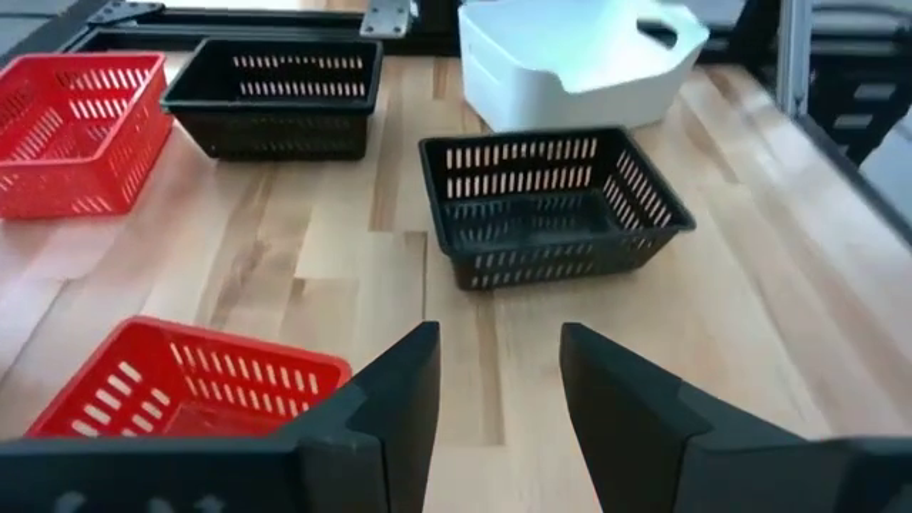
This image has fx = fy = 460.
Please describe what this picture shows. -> The picture shows a robot gripper above a wooden table on which red and black slotted plastic baskets and a white plastic bin with handle openings are placed.
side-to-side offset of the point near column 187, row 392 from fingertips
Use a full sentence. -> The TCP must translate sideways to align with the point near column 187, row 392, by 0.154 m to the left.
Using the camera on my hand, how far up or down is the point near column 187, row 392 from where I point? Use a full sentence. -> The TCP, moving up or down in the tool frame to center on the point near column 187, row 392, needs to go 0.091 m down.
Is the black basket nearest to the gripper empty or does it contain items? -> The black basket nearest to the gripper is empty.
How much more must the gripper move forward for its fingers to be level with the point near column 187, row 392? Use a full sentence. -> The approach depth from the fingertips to the point near column 187, row 392 is about 0.105 m.
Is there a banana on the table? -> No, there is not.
